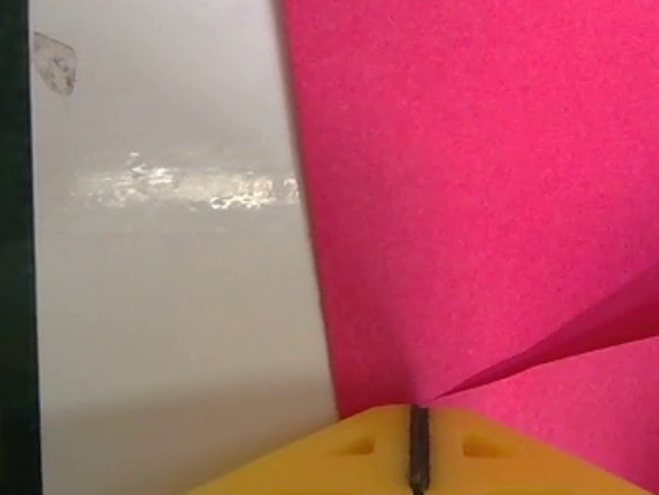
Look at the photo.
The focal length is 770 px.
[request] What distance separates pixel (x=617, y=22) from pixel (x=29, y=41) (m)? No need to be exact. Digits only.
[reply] 0.08
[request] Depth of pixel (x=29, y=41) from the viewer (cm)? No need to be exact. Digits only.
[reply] 7
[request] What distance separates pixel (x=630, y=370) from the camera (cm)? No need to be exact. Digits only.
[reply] 11
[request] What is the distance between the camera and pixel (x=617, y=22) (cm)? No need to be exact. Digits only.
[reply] 10
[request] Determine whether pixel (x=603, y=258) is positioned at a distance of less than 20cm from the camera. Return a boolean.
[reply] true
